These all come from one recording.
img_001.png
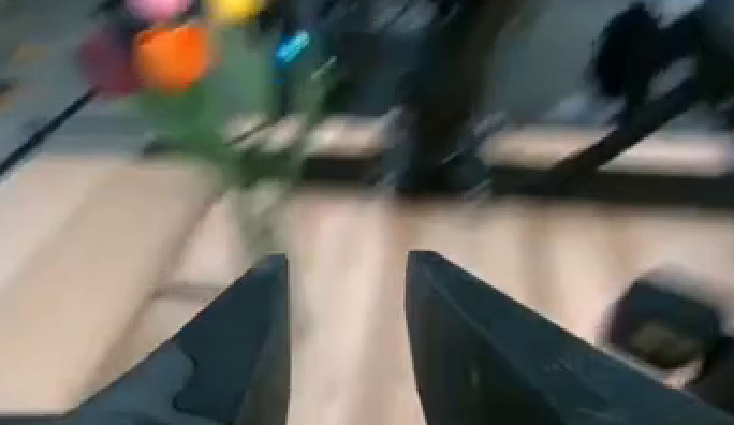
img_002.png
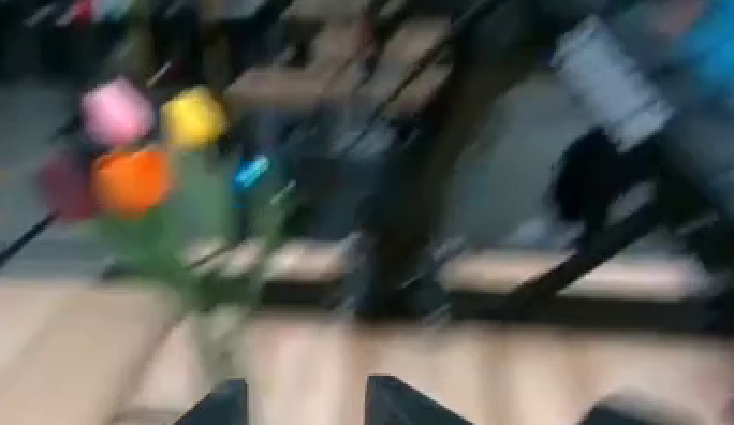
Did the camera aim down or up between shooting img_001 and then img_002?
up
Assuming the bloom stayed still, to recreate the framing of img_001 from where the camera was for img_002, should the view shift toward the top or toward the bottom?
toward the bottom
